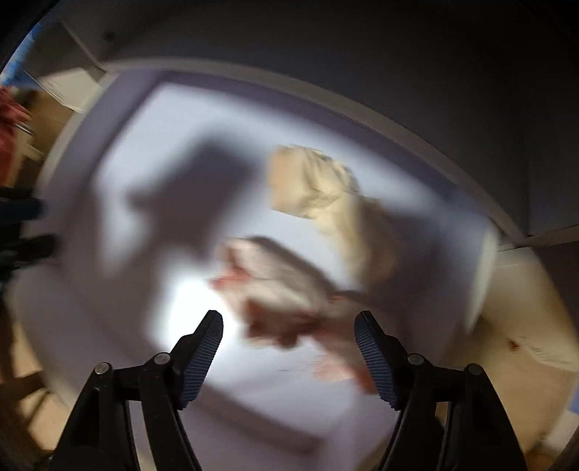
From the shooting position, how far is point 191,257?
0.684ft

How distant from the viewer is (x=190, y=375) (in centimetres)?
6.7

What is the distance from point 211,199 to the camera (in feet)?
0.720

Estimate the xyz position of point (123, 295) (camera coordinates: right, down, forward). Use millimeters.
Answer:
(-190, 66, 199)

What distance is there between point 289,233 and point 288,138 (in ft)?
0.353

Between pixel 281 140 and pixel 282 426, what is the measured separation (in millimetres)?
308

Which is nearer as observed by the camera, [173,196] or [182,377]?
[182,377]

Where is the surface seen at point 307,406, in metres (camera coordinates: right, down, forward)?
(0.020, 0.171, 0.178)

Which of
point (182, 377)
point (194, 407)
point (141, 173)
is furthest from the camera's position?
point (141, 173)

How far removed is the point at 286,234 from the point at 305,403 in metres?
0.171

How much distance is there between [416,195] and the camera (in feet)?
0.721

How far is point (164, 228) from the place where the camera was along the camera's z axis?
8.41 inches

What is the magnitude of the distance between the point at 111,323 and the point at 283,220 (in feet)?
0.786

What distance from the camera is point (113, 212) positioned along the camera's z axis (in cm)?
21.6

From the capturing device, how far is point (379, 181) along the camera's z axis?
0.223m

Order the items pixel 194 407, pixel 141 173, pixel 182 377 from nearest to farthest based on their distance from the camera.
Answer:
pixel 182 377
pixel 194 407
pixel 141 173

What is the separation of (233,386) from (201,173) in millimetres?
224

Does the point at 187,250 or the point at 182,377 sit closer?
the point at 182,377

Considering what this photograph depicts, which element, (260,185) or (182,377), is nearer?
(182,377)

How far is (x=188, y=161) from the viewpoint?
0.749ft

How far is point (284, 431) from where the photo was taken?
0.559ft

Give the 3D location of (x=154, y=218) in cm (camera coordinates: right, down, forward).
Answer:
(-14.8, -2.1, 21.6)

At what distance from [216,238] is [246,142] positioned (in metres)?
0.111
